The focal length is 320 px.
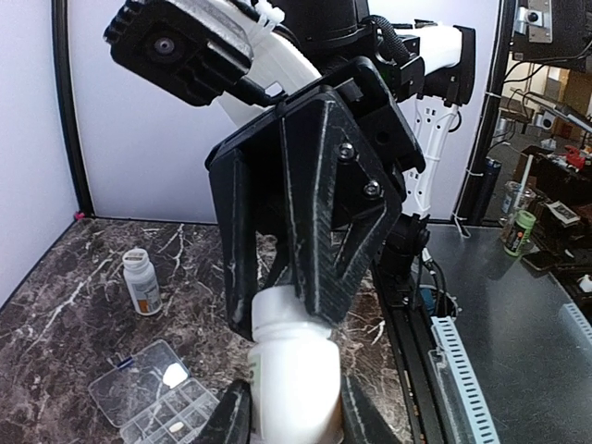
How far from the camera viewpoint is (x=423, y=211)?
48.1cm

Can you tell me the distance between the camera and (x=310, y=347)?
0.278 feet

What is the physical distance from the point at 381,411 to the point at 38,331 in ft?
1.806

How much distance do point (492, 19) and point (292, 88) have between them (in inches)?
27.80

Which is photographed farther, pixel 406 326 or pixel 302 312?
pixel 406 326

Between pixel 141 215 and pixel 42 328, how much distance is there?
16.99 inches

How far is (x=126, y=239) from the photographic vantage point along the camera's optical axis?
25.36 inches

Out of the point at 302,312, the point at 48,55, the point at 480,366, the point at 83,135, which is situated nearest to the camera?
the point at 302,312

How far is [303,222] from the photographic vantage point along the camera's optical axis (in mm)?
95

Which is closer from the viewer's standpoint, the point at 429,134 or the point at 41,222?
the point at 429,134

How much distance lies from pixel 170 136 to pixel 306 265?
683mm

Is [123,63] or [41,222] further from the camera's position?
[41,222]

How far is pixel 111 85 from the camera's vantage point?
2.015 feet

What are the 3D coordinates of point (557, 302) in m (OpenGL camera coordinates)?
(0.601, -0.177, -0.516)

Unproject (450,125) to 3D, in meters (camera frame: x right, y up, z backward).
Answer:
(0.249, 0.150, -0.428)

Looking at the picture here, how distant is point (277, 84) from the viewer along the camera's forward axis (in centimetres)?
14.1

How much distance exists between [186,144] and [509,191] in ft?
2.891

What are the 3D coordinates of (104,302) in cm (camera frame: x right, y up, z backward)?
(-32.1, -13.7, -48.2)

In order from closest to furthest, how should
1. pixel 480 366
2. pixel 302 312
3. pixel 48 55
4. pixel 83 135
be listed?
pixel 302 312 → pixel 480 366 → pixel 48 55 → pixel 83 135

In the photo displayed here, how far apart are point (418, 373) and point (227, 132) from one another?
0.596 metres

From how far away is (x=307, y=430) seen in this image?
70 mm

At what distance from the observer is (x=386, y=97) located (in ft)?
0.404

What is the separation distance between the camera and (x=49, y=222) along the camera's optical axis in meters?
0.613
